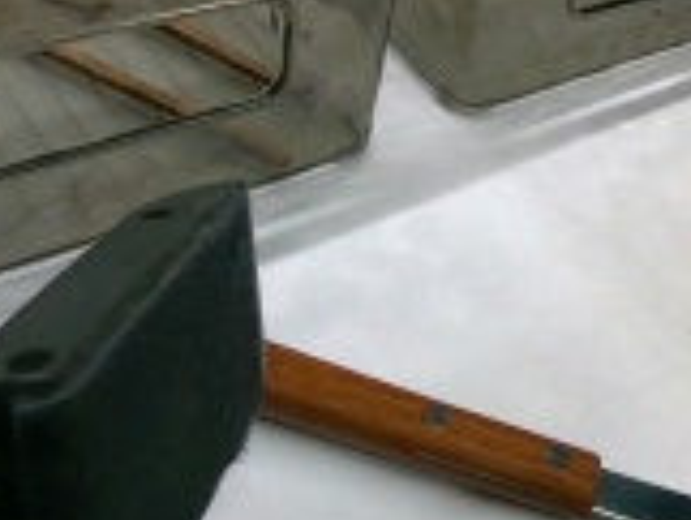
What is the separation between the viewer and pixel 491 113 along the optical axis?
0.961 feet

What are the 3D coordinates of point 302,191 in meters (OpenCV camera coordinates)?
(-0.011, -0.019, 0.260)

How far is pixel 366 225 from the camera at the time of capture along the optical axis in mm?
254

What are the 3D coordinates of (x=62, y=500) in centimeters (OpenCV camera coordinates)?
(-1.8, 1.6, 6.9)

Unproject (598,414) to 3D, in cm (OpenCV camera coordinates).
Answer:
(6.0, 3.7, 21.9)

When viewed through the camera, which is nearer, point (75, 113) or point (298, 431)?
point (298, 431)

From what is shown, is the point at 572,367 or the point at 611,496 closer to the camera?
the point at 611,496

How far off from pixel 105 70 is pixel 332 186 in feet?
0.24

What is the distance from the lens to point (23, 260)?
0.23 meters

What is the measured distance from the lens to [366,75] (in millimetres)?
248

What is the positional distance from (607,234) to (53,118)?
0.508 feet

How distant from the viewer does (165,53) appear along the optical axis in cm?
29.1

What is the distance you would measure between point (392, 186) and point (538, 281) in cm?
5.0

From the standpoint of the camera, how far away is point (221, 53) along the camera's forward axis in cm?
29.0

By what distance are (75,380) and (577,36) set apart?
0.829 feet

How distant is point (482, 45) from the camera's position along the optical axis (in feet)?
0.89

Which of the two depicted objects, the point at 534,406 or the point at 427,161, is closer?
the point at 534,406

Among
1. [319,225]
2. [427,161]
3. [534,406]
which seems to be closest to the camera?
[534,406]

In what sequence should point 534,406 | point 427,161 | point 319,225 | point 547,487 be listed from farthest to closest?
point 427,161 > point 319,225 > point 534,406 > point 547,487

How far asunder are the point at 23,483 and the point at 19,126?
21.2 cm

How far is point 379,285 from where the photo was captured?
24.0 centimetres

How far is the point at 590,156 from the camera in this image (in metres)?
0.28

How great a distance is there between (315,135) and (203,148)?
0.109ft
